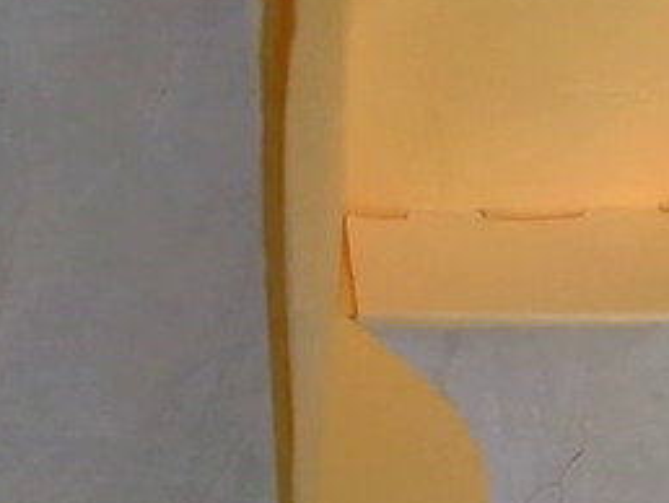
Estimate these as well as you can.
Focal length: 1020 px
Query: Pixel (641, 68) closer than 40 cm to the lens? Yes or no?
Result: Yes
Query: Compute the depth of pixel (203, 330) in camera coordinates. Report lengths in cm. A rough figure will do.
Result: 33 cm
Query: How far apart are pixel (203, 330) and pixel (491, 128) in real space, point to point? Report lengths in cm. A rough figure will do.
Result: 13 cm
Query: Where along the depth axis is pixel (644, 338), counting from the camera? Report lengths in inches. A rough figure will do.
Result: 11 in
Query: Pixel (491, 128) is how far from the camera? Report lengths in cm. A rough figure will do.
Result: 24 cm
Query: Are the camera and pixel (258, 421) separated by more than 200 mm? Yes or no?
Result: Yes
